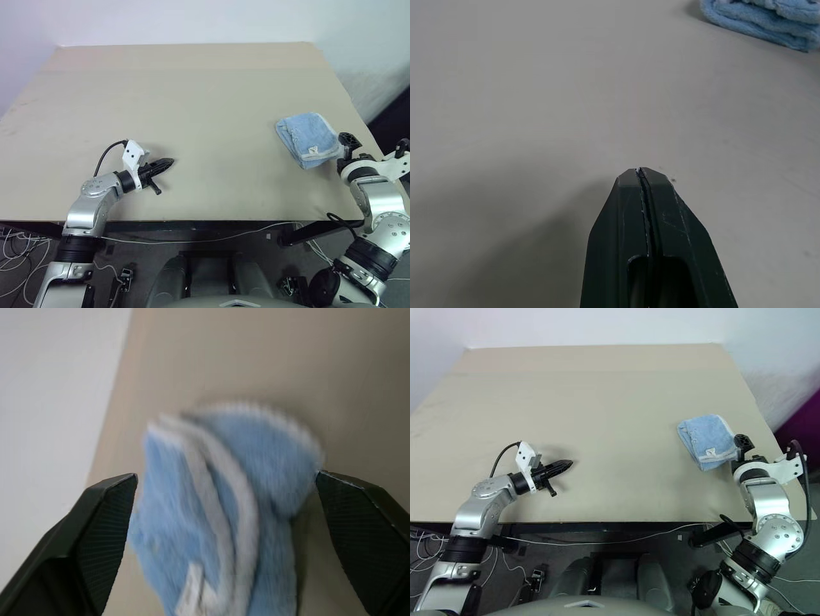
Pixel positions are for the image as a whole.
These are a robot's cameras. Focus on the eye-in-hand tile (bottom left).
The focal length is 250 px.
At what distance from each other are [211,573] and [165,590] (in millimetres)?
60

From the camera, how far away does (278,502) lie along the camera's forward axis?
9.4 centimetres

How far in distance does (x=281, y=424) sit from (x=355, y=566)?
5.4cm

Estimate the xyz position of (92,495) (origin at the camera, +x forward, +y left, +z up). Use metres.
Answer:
(0.071, 0.030, -0.009)

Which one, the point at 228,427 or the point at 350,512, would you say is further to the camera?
the point at 228,427

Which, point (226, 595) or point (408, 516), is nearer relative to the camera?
point (408, 516)

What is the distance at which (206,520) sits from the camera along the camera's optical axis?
0.11 metres

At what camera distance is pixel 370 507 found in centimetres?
6.7

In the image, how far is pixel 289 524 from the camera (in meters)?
0.10

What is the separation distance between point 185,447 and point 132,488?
0.111 feet

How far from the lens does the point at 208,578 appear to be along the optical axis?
0.11 m

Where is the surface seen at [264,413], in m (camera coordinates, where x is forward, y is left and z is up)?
(0.104, -0.026, 0.020)

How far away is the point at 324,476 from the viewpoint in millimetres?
87

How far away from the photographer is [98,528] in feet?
0.21

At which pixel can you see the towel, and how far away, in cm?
(224, 519), 10.3 cm

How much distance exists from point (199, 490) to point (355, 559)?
0.204ft

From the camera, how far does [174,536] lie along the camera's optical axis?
0.431 feet
